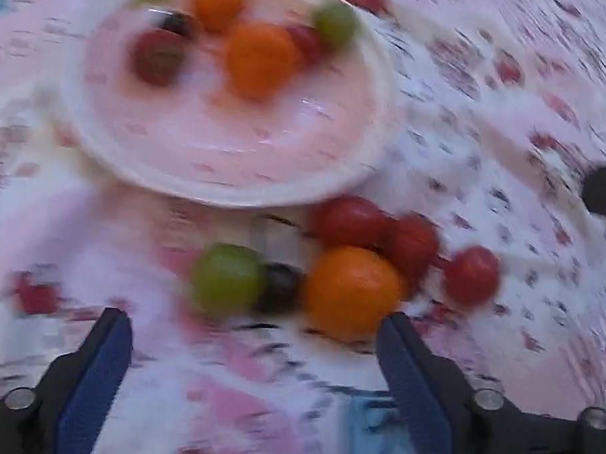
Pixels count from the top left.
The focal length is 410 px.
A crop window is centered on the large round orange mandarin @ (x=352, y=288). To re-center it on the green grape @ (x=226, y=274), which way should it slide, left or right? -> Left.
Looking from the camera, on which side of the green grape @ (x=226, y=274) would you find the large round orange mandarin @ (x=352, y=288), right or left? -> Right.
